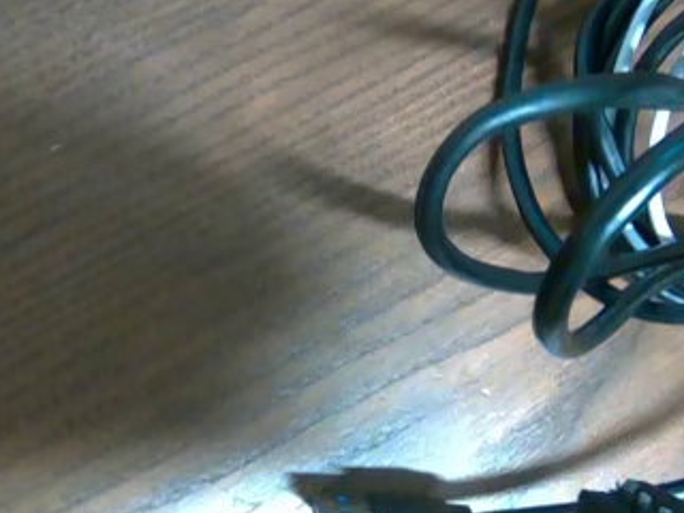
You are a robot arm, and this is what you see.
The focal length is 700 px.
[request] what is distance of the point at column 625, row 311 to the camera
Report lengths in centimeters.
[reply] roughly 14 centimeters
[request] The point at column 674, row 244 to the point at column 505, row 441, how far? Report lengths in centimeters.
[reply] roughly 6 centimeters
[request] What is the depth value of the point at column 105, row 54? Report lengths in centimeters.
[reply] roughly 15 centimeters
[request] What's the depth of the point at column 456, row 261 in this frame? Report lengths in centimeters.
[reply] roughly 12 centimeters
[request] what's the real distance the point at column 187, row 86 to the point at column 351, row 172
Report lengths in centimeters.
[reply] roughly 4 centimeters
